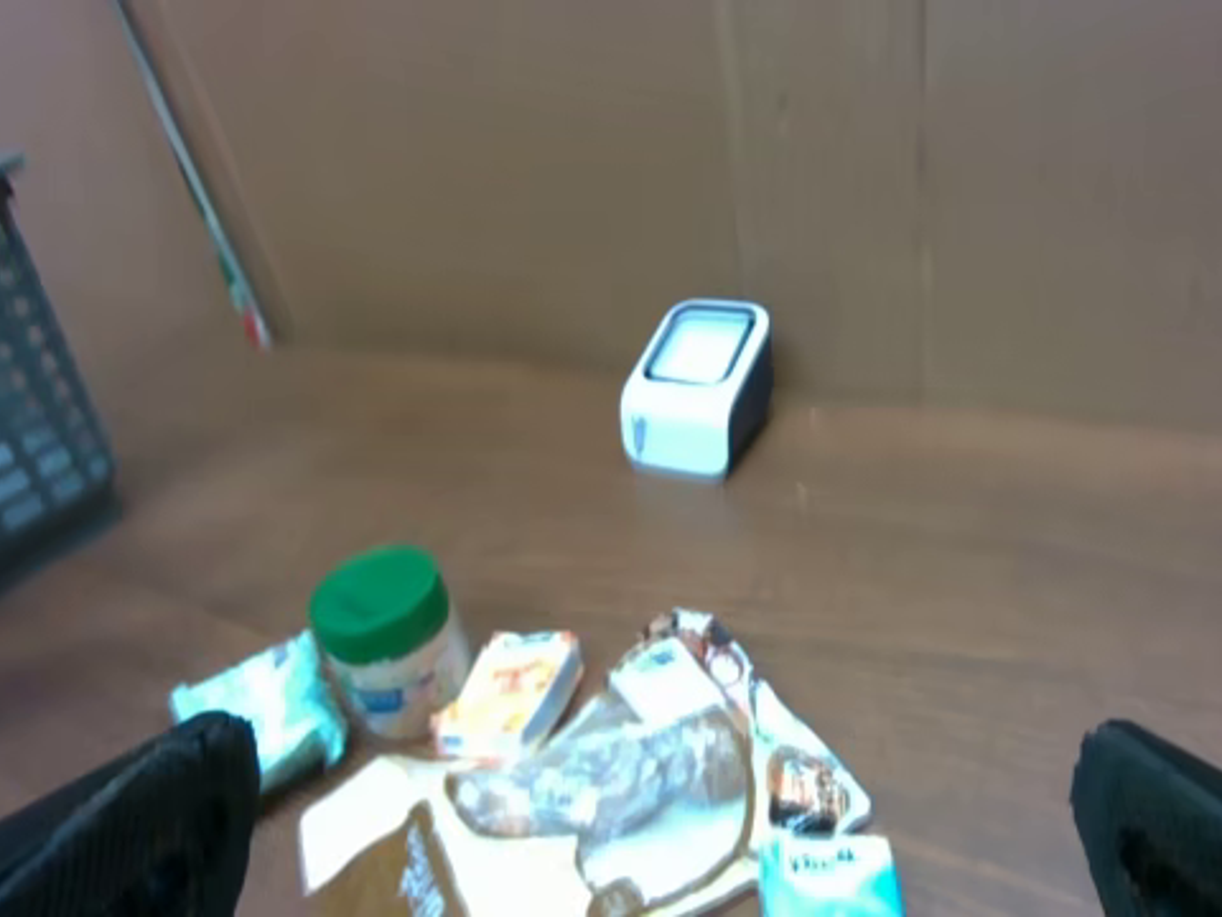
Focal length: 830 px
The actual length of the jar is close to 0.092 m.
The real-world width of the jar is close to 0.064 m.
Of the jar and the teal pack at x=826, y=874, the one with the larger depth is the jar.
